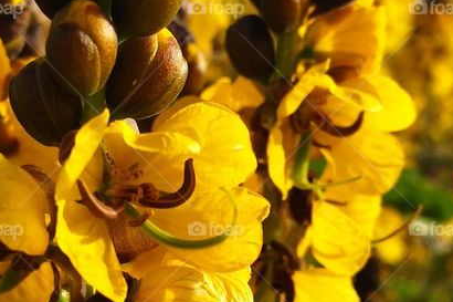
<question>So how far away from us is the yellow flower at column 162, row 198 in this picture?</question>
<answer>19.6 cm</answer>
